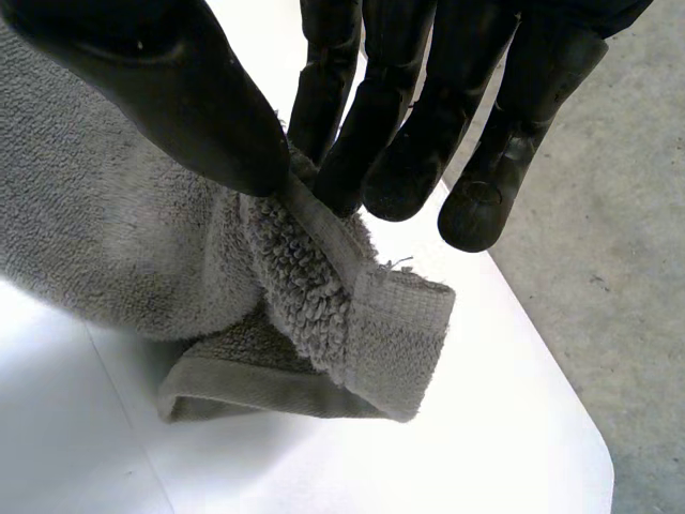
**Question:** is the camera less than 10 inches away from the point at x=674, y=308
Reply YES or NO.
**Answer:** NO

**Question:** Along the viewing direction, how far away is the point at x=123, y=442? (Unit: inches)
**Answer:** 7.9

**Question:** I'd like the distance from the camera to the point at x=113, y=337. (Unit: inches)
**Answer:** 8.6

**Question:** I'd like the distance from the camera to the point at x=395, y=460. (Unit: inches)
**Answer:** 12.3

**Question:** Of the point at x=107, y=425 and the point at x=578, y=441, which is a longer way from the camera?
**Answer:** point at x=578, y=441

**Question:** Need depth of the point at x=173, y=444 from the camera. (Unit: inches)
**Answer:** 8.5

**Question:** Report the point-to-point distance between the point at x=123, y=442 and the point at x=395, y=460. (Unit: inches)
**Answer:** 7.6

